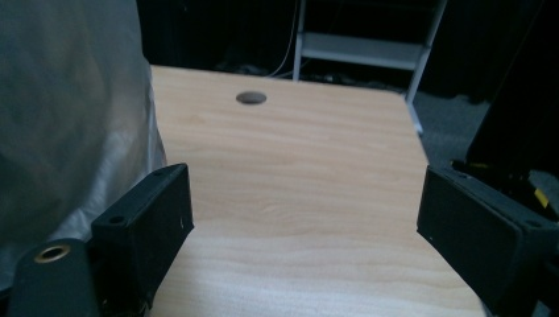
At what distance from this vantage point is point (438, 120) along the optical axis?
5.552 ft

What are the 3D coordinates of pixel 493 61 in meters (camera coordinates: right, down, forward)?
(1.305, -0.588, 1.728)

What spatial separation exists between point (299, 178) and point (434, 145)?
55.74 inches

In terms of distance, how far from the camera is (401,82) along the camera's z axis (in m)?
1.960

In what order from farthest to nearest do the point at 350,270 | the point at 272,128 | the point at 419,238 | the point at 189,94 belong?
the point at 189,94 → the point at 272,128 → the point at 419,238 → the point at 350,270

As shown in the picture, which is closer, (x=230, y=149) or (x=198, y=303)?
(x=198, y=303)

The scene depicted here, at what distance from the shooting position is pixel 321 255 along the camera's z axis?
0.787 feet

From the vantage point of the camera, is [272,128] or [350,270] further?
[272,128]

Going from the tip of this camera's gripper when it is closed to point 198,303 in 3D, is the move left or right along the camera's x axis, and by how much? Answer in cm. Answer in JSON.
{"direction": "left", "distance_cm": 6.7}

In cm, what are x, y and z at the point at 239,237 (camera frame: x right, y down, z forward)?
(-3.5, 6.9, 25.1)

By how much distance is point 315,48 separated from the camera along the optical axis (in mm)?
1732

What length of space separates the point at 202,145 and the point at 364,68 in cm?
188.5

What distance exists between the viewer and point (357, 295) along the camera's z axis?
8.45 inches

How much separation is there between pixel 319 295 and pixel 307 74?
6.560ft

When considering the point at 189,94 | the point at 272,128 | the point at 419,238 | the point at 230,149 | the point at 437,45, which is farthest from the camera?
the point at 437,45

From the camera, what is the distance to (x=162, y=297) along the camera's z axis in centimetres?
20.7

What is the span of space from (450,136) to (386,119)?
138.0 cm

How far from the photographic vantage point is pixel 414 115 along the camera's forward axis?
5.503 ft

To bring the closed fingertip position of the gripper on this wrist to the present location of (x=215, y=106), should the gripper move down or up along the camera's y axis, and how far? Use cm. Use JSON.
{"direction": "up", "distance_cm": 8.5}

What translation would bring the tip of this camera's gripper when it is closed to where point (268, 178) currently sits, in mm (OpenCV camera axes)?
(-20, 16, 199)

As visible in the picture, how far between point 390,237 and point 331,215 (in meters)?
0.056

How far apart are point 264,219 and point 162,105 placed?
0.270 m

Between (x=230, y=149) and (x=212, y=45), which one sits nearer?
(x=230, y=149)

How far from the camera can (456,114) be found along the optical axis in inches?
69.73

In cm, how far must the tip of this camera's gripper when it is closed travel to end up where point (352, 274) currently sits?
15.2

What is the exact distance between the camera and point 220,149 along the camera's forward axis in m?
0.350

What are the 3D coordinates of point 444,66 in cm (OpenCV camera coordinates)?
(105.3, -58.1, 180.6)
